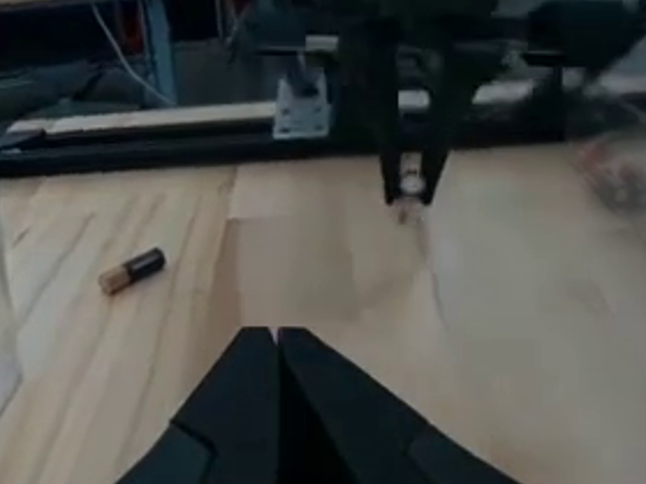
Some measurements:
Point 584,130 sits 68 centimetres from the camera.
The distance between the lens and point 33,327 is 45 centimetres.
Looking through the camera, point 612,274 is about 49 centimetres away.
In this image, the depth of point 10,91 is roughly 342 centimetres.
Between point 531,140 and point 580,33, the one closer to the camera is point 580,33.
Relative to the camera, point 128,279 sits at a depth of 49 centimetres.
